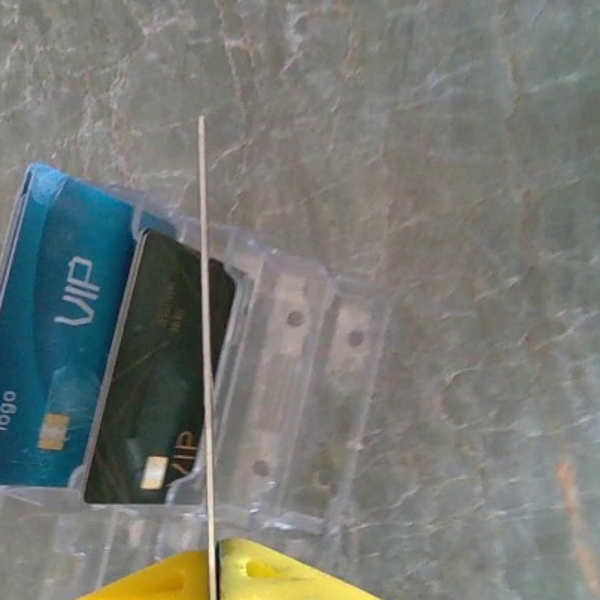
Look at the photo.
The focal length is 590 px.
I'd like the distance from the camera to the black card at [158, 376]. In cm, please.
18.9 cm
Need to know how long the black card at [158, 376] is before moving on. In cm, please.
8.5 cm
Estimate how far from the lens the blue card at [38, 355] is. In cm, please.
17.2 cm
